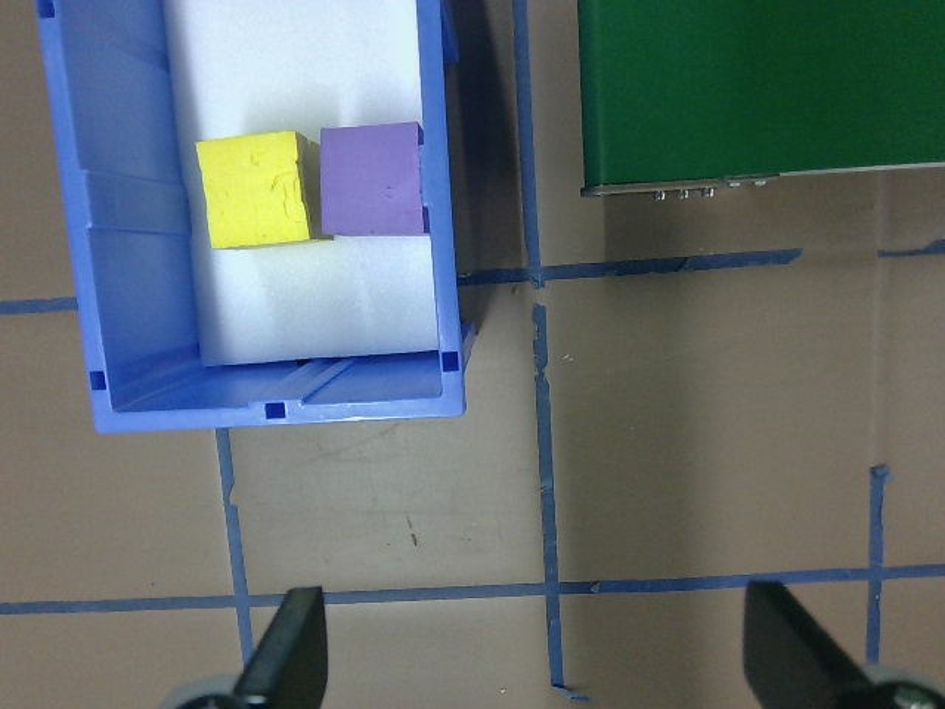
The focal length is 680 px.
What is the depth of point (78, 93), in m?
0.350
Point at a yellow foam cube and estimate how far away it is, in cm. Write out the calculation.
Position in the image: (260, 177)
Edges: (255, 134), (267, 244)
Apparent span = sqrt((267 - 255)^2 + (244 - 134)^2) = 111 px
Physical span: about 6.2 cm
Depth = focal length * physical span / apparent span = 680 * 6.2 / 111 = 38.0 cm
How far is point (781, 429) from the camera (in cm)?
48.8
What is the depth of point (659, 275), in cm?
47.5
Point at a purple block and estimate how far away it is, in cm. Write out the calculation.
Position in the image: (372, 195)
Edges: (369, 126), (374, 234)
Apparent span = sqrt((374 - 369)^2 + (234 - 126)^2) = 108 px
Physical span: about 5.9 cm
Depth = focal length * physical span / apparent span = 680 * 5.9 / 108 = 37.1 cm
